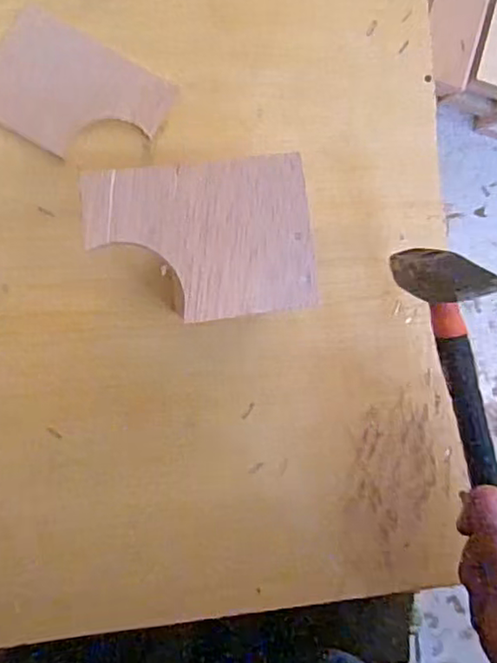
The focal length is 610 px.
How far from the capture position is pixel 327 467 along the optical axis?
380 mm

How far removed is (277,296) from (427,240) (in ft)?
0.507

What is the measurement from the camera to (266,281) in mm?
274

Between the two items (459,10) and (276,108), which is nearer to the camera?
(276,108)

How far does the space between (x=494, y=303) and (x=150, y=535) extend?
1.112 feet

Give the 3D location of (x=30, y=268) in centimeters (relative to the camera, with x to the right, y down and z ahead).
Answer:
(-12.7, -3.8, 35.2)

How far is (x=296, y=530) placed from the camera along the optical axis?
380 millimetres

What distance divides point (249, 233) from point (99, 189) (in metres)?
0.069

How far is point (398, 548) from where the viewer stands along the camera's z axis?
1.280 ft

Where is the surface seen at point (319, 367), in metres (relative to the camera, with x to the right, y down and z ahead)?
(0.042, 0.019, 0.374)

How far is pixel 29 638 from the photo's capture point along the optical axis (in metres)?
0.365

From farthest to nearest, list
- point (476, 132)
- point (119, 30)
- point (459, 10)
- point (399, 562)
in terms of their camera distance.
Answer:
point (476, 132) > point (459, 10) > point (399, 562) > point (119, 30)

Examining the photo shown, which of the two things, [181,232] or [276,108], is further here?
[276,108]

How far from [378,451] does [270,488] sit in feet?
0.227

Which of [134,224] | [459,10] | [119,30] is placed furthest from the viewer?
[459,10]

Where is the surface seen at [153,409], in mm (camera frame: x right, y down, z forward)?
(-56, 43, 372)

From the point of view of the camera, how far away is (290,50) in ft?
1.183

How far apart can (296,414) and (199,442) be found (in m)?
0.059

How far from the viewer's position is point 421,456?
39.3cm

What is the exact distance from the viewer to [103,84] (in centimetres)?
34.3

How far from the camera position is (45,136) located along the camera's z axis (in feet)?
1.110

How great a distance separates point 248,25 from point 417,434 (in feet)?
0.902

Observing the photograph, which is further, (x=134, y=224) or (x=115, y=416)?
(x=115, y=416)
